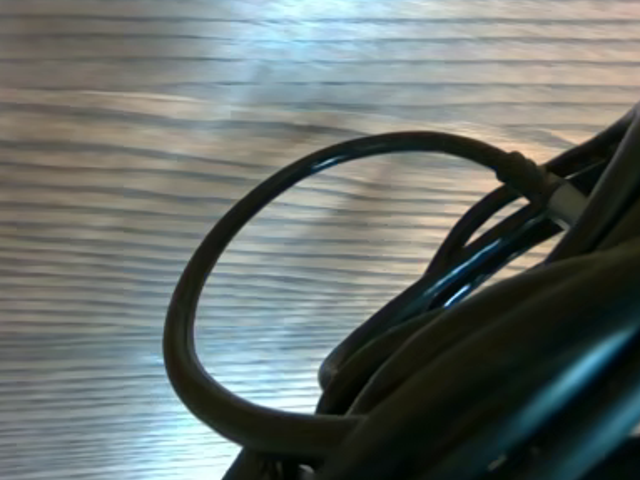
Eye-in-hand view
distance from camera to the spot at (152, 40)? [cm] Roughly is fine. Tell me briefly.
I'd say 15 cm.
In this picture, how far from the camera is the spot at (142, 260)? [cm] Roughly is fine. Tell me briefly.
About 17 cm from the camera.
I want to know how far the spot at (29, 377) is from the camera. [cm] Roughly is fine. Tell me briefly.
17 cm from the camera.
